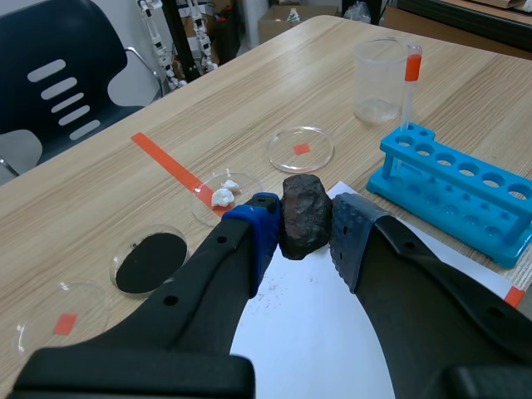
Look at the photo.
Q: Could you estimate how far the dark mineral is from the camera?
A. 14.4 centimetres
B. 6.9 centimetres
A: A
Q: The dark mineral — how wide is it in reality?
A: 2.2 centimetres
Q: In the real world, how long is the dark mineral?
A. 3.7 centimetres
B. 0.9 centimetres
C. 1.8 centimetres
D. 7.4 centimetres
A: A
